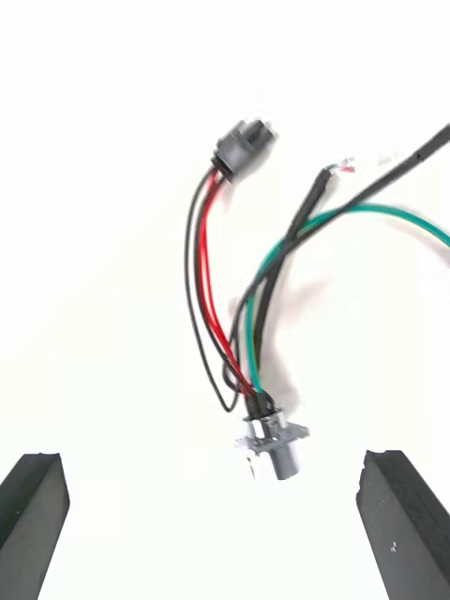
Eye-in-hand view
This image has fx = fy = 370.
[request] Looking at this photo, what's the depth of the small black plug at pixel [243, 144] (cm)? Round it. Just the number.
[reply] 14
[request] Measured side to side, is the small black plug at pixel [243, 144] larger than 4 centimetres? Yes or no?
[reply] no
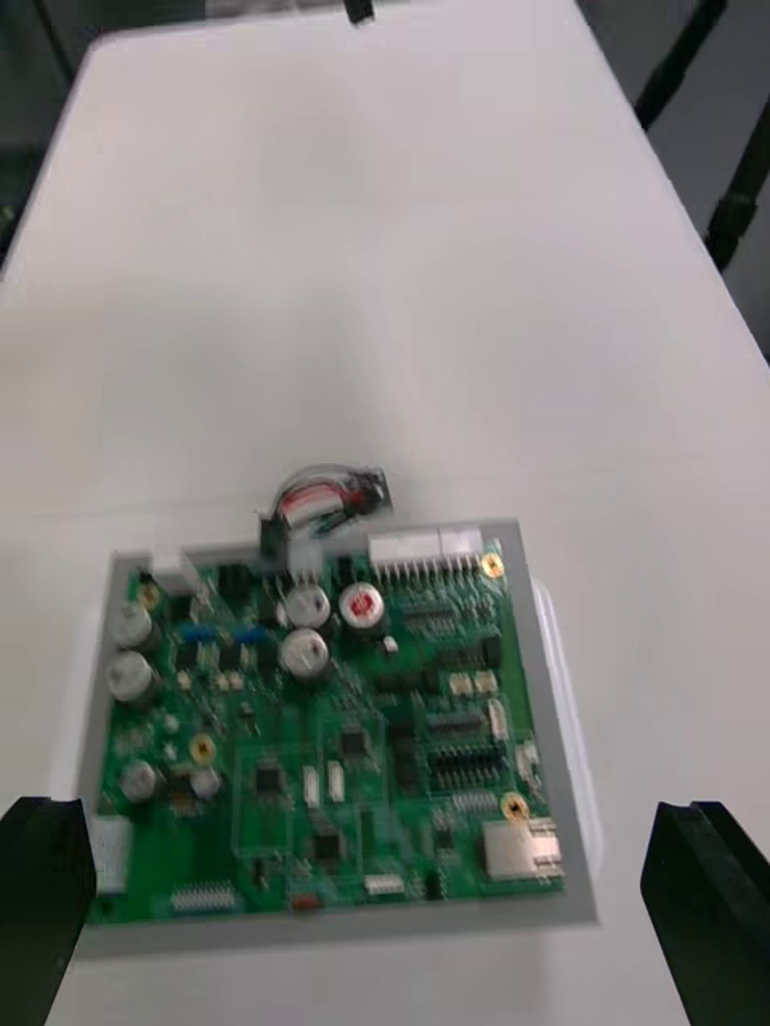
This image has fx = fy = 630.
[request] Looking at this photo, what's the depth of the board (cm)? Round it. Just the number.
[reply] 25
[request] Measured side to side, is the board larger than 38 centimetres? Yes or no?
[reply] no
